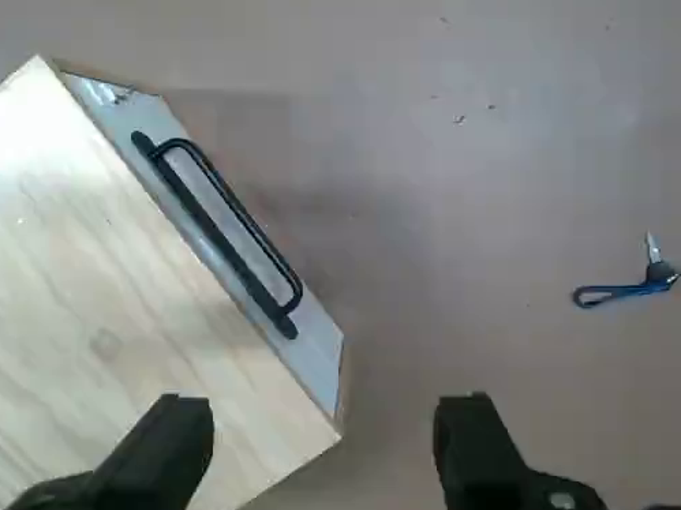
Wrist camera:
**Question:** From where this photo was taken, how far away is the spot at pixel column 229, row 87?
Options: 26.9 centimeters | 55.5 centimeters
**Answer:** 55.5 centimeters

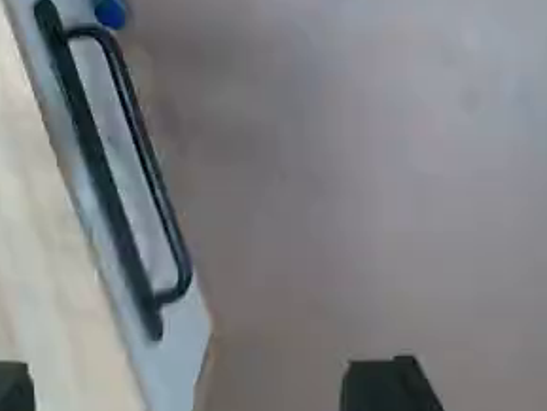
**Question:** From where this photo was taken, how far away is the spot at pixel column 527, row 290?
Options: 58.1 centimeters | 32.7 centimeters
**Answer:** 58.1 centimeters

